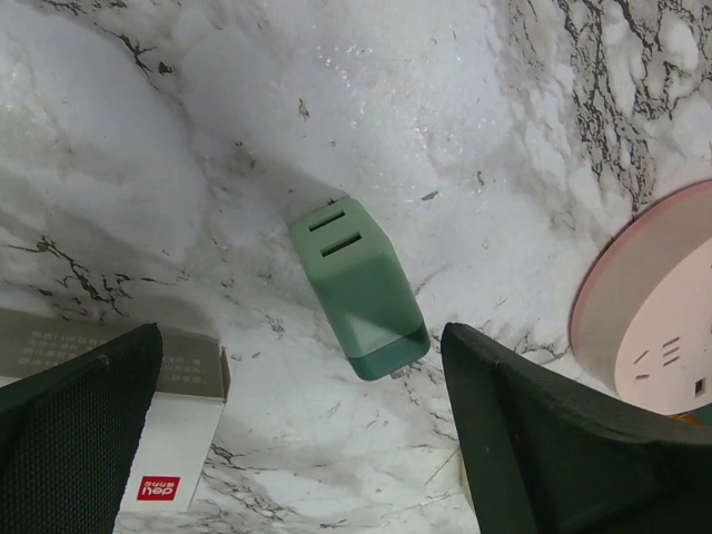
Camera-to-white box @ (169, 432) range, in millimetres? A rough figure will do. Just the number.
147
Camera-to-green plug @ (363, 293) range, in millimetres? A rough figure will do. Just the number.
137
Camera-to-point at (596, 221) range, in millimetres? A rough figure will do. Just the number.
204
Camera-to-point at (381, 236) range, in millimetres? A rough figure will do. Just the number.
138
